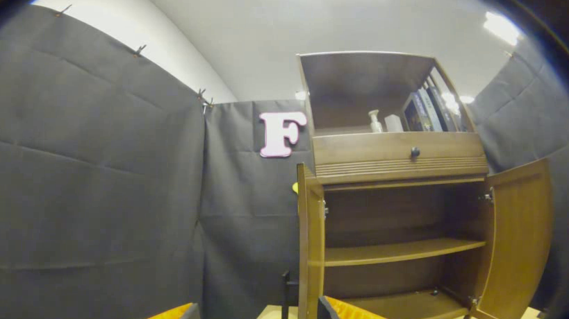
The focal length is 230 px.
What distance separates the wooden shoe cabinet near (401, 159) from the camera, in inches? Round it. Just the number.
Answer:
24
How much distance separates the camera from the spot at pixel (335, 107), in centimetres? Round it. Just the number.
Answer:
111
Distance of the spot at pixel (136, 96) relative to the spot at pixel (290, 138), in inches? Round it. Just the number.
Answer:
36
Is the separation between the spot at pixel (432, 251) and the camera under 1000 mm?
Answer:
yes
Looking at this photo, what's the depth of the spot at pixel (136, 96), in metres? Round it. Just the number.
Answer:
0.87
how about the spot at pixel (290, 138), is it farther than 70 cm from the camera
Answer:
yes
